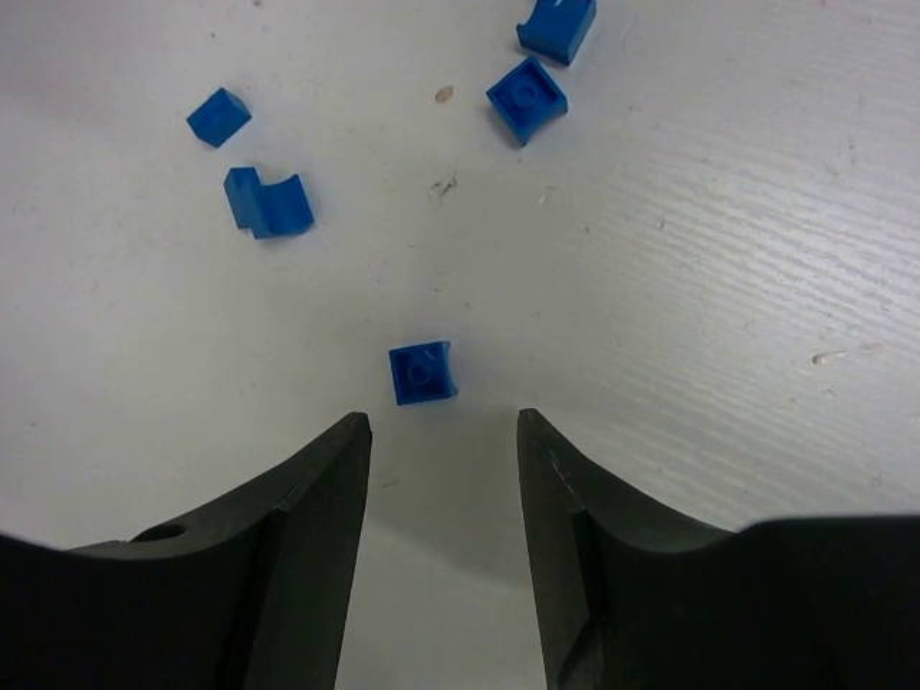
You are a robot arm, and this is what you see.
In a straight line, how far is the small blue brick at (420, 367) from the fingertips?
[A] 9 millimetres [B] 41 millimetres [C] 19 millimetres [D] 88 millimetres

[C] 19 millimetres

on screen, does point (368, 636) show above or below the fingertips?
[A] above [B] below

[B] below

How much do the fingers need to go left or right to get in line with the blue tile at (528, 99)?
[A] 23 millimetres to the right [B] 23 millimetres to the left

[A] 23 millimetres to the right

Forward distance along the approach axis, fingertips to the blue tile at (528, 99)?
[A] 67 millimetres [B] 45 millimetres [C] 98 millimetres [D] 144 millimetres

[A] 67 millimetres

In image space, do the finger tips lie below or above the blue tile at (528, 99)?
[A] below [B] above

[A] below

